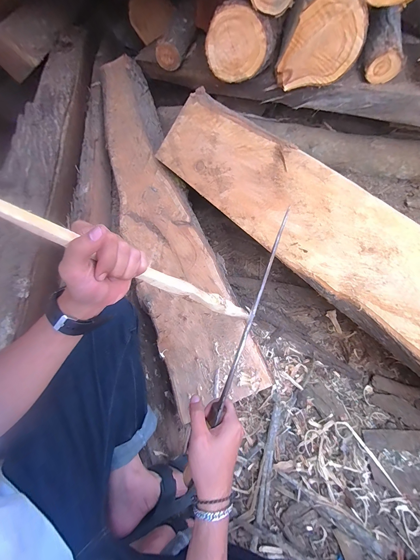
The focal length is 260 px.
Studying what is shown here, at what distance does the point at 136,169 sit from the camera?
3.397ft

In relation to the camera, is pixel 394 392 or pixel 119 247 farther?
pixel 394 392

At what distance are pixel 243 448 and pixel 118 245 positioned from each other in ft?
2.556

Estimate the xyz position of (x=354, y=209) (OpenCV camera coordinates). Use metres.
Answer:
(0.385, -0.188, 0.688)

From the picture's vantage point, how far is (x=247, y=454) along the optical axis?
30.54 inches

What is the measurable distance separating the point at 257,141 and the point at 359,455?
3.216 ft

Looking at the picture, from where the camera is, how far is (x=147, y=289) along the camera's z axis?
0.834m

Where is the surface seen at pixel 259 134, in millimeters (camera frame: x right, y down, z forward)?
(154, -452, 801)

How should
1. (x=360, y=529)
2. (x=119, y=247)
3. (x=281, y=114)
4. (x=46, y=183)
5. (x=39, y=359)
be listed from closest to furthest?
(x=119, y=247), (x=39, y=359), (x=360, y=529), (x=46, y=183), (x=281, y=114)

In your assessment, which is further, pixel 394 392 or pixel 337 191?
pixel 394 392

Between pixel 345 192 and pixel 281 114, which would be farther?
pixel 281 114

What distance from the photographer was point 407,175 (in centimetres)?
111.3

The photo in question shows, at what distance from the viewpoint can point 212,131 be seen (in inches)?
34.13

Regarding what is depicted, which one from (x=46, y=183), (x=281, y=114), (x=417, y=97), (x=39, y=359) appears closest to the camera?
(x=39, y=359)

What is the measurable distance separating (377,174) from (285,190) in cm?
69.2

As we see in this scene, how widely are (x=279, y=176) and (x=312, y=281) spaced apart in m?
0.327

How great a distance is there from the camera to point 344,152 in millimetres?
1146

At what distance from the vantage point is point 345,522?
0.675m

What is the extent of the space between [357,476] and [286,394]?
268 millimetres

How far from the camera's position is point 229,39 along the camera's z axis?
0.862 metres

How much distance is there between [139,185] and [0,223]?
18.80 inches

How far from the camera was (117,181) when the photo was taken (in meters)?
1.033

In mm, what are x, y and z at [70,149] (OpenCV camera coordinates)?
(-619, -578, 1145)
